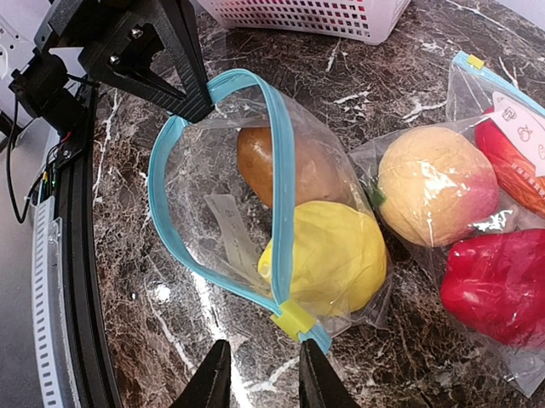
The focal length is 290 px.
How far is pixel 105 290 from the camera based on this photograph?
0.251 m

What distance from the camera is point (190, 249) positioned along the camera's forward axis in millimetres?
245

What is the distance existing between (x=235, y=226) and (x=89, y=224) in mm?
188

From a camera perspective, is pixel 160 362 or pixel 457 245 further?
pixel 160 362

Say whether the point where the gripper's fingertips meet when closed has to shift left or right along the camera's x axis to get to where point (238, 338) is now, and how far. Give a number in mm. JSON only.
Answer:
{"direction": "left", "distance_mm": 19}

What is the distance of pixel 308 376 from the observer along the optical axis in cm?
7.6

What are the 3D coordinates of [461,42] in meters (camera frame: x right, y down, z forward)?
(0.253, -0.209, 0.275)

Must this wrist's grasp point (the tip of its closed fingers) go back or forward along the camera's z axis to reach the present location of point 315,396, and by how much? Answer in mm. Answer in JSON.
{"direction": "back", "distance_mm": 26}

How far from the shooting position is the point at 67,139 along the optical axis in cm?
39.3

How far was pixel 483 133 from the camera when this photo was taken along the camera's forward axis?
130mm

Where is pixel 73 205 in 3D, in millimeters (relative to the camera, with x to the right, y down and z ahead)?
(-249, 1, 325)

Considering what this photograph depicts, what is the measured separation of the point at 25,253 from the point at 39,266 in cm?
5.6

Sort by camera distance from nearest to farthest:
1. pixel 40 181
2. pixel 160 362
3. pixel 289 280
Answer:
1. pixel 289 280
2. pixel 160 362
3. pixel 40 181

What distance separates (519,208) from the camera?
11.3cm

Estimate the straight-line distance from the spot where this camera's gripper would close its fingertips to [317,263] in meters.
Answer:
0.044

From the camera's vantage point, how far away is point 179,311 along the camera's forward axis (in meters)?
0.221

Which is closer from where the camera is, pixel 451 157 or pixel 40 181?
pixel 451 157

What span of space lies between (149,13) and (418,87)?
0.261 m

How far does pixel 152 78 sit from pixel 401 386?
0.254 meters

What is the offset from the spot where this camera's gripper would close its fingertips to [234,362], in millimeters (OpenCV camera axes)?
(-22, 63, 97)

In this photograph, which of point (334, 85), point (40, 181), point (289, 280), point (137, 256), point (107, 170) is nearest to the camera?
point (289, 280)

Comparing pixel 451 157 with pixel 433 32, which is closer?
pixel 451 157

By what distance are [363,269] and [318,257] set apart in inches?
1.19

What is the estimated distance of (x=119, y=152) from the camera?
34.3 cm

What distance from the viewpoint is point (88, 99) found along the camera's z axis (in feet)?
1.447

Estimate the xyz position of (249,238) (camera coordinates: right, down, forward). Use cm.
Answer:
(-1.3, 2.7, 23.5)

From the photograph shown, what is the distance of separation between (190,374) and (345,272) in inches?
5.97
